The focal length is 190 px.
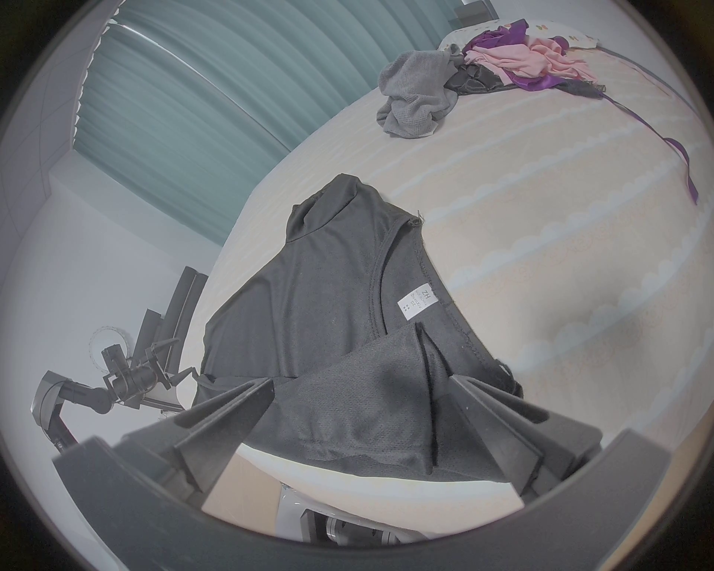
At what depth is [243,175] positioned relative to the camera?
4.812ft

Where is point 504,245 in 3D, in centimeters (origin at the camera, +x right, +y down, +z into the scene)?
(12.3, -3.3, 13.4)

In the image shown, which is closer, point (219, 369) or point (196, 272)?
point (219, 369)

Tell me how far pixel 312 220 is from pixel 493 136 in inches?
12.05

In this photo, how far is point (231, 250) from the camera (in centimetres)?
72.1

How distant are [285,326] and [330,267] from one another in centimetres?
10.1

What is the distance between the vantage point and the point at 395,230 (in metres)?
0.19

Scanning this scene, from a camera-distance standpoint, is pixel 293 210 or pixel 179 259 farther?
pixel 179 259

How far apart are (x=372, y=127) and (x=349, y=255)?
419 millimetres

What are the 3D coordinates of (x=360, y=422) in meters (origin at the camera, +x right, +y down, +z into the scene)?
(0.003, 0.106, 0.130)

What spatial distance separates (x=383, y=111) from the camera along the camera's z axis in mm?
355

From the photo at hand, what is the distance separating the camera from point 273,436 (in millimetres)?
177

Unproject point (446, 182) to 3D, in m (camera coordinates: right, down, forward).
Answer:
(0.106, -0.121, 0.197)

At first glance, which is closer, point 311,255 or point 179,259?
point 311,255

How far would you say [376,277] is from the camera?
0.629ft

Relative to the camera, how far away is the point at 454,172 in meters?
0.20

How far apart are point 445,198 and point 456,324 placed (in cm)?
13.9

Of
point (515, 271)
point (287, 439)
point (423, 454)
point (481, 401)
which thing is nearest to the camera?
point (481, 401)

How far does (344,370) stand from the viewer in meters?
0.16

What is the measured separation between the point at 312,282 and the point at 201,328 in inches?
24.00

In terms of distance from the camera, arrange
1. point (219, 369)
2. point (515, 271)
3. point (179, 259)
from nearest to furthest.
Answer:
point (515, 271) → point (219, 369) → point (179, 259)

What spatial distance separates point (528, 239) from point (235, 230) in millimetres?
1160

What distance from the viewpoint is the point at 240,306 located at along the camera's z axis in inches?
15.06
